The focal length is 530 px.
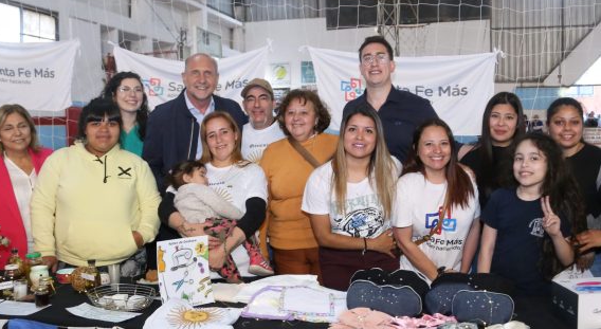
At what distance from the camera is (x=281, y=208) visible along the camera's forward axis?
2521 millimetres

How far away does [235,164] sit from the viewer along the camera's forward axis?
2439 millimetres

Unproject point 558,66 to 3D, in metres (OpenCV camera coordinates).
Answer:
(7.53, -2.88, 15.25)

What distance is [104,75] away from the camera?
11574 mm

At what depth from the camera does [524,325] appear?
5.26ft

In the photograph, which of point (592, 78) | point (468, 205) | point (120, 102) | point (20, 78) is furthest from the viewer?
point (592, 78)

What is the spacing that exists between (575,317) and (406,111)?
55.9 inches

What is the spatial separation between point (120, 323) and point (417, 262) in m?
1.14

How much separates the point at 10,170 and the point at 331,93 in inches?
114

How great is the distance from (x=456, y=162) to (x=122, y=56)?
3806mm

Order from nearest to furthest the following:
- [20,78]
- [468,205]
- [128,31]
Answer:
[468,205] < [20,78] < [128,31]

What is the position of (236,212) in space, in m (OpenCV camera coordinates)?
(-0.28, 0.21, 2.31)

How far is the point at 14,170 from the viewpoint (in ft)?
8.82

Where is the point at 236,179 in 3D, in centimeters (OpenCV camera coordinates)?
(-28, 7, 237)

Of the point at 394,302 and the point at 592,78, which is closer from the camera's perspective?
the point at 394,302

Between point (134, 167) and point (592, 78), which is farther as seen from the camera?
point (592, 78)

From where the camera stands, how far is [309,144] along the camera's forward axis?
8.53ft

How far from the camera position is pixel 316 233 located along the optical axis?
7.41 feet

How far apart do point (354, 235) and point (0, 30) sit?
882 cm

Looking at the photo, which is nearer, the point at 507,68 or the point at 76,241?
the point at 76,241

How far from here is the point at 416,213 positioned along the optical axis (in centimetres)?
216

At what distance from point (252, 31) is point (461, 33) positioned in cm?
714

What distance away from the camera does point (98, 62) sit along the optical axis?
37.9 ft
